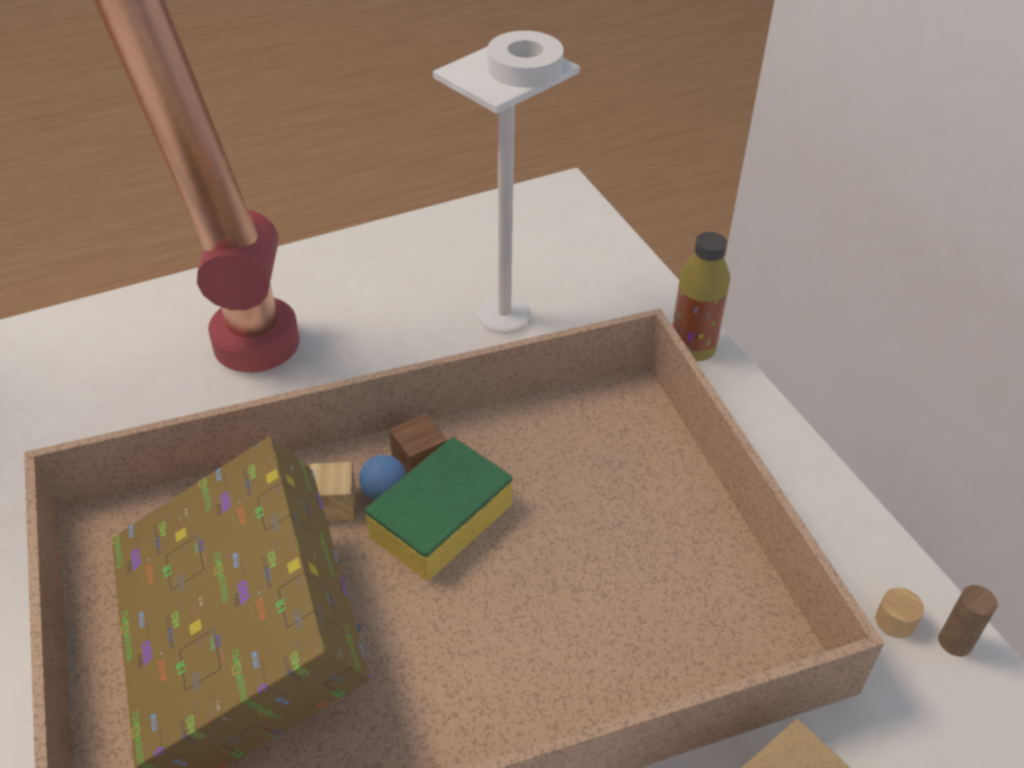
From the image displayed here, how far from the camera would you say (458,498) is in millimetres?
934

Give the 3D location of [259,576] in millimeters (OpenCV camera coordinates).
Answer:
(-185, 141, 789)

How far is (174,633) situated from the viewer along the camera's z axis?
2.612ft

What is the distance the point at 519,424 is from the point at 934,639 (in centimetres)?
41.6

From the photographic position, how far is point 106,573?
923 mm

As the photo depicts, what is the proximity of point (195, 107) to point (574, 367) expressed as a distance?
0.43 meters

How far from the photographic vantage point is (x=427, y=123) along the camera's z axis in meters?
3.17

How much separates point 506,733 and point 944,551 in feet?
2.56

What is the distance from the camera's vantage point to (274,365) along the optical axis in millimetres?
1100

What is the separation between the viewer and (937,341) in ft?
4.15

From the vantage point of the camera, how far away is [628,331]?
3.488 ft

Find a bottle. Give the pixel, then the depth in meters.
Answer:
[702, 296], 1.059 meters

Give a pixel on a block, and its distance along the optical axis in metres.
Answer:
(415,441), 0.982 metres

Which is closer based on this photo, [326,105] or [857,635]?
[857,635]

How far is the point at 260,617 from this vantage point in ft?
2.52

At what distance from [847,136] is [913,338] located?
257 millimetres

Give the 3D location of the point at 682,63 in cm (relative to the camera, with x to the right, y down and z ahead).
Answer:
(54.6, -102.7, 344.2)

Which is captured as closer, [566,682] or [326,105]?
[566,682]

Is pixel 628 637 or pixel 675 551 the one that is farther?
pixel 675 551
